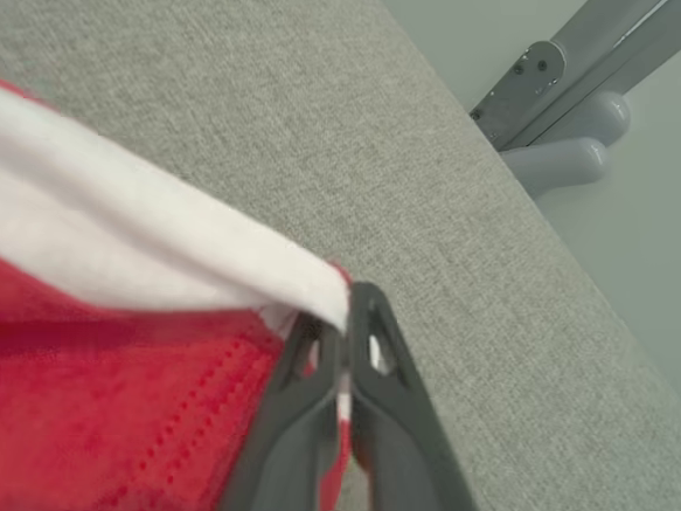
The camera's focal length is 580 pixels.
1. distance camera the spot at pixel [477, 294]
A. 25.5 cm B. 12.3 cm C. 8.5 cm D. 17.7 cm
D
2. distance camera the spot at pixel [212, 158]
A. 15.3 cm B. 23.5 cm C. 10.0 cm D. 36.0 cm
A
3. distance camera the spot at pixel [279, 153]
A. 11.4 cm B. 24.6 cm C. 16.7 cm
C
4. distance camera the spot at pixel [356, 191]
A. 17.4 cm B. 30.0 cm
A
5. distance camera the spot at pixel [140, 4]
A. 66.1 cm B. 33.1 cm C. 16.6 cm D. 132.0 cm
C
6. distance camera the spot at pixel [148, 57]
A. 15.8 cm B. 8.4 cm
A
